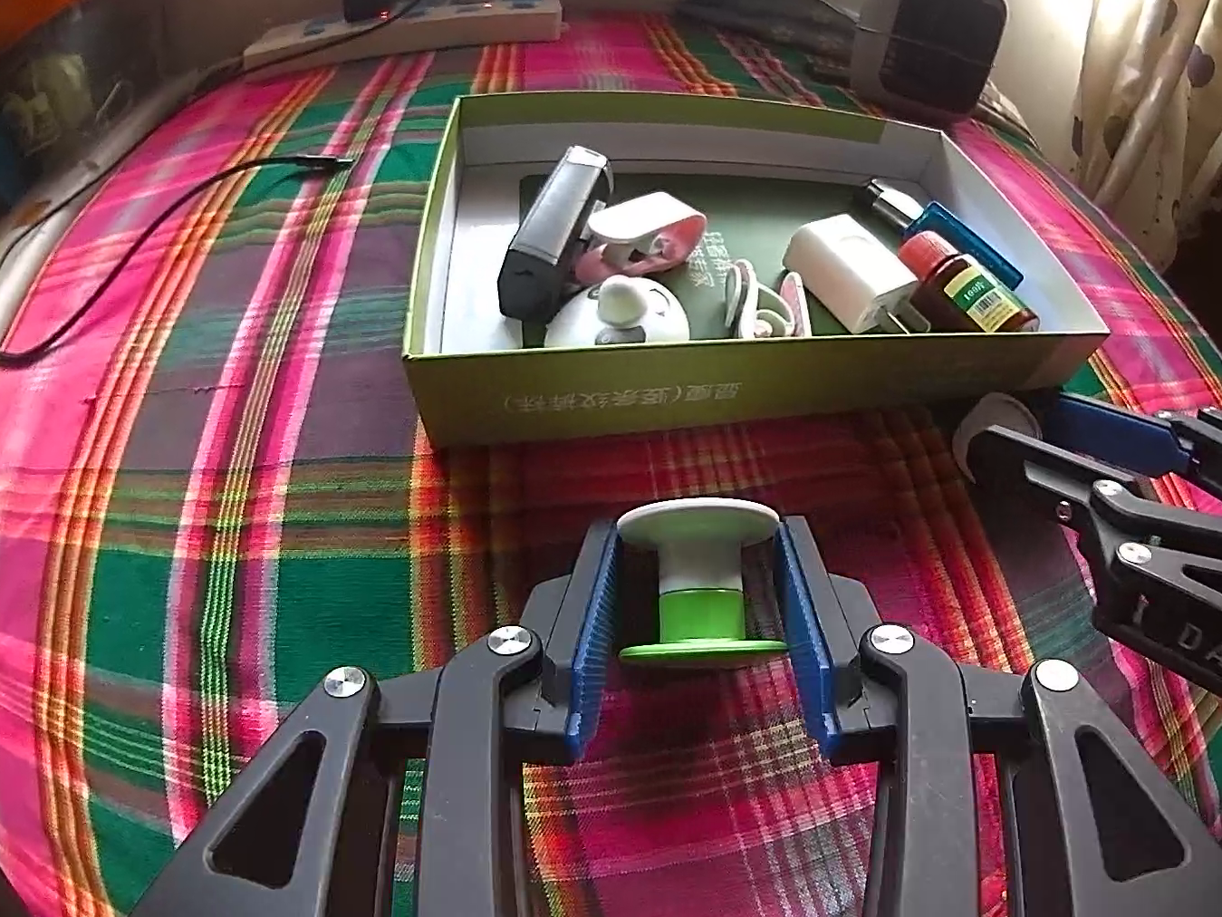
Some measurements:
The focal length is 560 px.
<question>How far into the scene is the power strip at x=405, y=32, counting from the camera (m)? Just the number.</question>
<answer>0.303</answer>
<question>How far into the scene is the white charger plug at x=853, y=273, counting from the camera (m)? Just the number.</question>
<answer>0.180</answer>
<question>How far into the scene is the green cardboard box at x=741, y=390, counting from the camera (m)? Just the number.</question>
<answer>0.144</answer>
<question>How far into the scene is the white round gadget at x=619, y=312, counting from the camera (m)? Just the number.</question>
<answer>0.142</answer>
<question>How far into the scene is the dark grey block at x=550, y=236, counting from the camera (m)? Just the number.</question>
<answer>0.152</answer>
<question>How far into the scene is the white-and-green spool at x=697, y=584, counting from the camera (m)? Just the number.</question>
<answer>0.104</answer>
